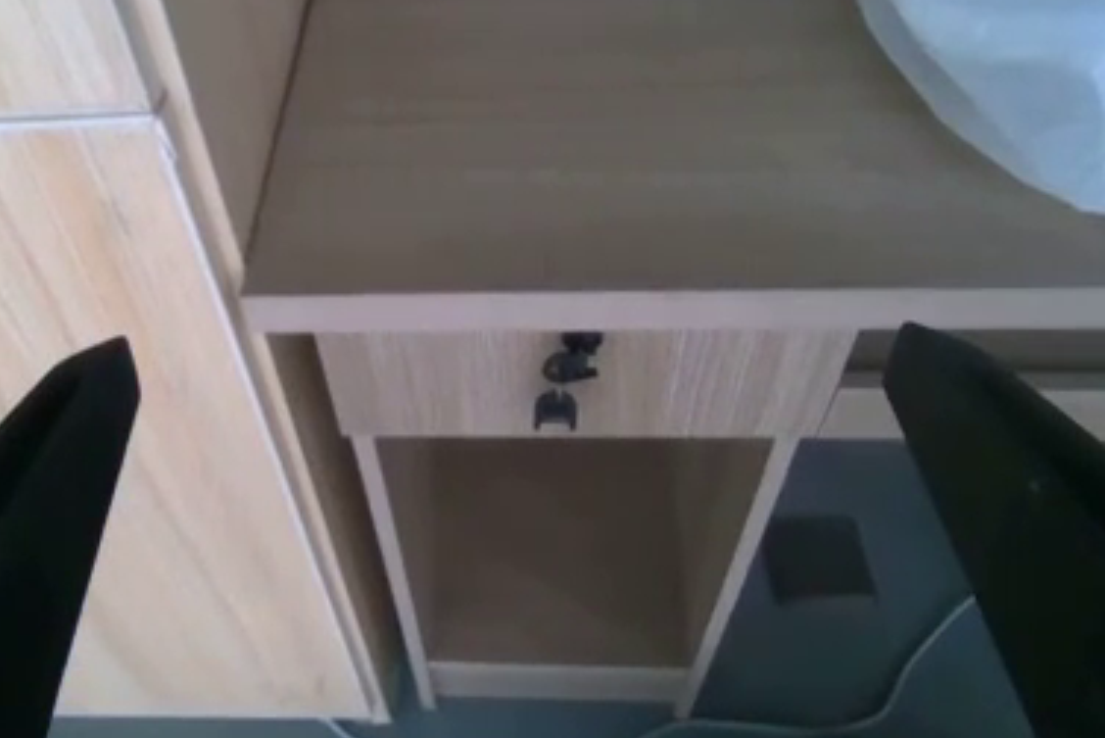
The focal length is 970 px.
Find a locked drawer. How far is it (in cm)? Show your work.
Position in the image: (721, 383)
Edges: (330, 383), (836, 383)
Apparent size = 836 - 330 = 506 px
Actual size: about 28.5 cm
Distance = focal length * actual size / apparent size = 970 * 28.5 / 506 = 54.6 cm
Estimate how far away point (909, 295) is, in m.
0.462
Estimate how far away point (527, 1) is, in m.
0.629
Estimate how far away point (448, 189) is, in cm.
52.3
